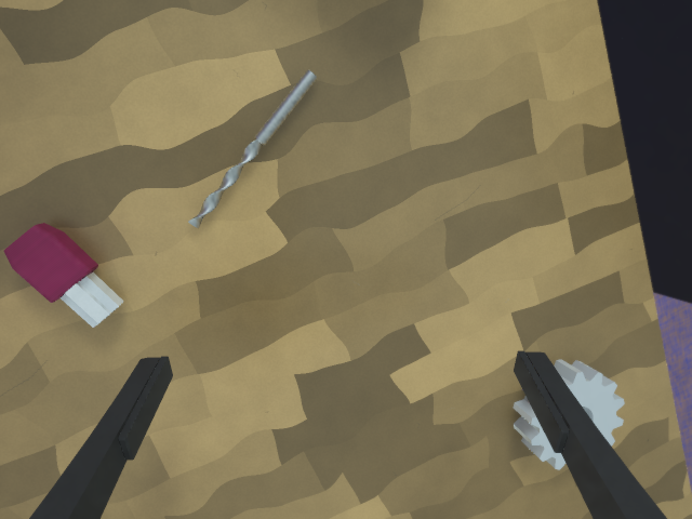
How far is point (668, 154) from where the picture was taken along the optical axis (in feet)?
1.633

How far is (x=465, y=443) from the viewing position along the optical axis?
20.8cm

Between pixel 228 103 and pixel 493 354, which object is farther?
pixel 493 354

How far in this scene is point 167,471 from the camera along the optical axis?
18.0 centimetres

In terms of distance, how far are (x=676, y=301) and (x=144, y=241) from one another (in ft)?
4.639

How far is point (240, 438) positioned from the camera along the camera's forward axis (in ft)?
0.605

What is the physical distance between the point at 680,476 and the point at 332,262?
229mm

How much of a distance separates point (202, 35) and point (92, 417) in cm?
14.7

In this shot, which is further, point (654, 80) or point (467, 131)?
point (654, 80)

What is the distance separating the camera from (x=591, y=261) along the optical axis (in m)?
0.204

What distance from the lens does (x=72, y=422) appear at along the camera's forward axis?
0.555 feet

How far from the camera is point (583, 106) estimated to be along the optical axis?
189 mm

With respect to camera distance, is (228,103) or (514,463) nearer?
(228,103)

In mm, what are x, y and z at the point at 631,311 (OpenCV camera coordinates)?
(138, 25, 214)

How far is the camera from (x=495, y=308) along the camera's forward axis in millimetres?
198

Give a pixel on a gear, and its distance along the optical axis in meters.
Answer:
[589, 396], 0.200 meters

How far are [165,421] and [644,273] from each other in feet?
0.736

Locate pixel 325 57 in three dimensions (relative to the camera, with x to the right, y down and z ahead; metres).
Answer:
(-0.007, -0.075, 0.164)

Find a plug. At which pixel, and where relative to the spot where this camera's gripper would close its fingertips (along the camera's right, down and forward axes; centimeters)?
(62, 273), offset (-9.4, -2.8, 0.6)
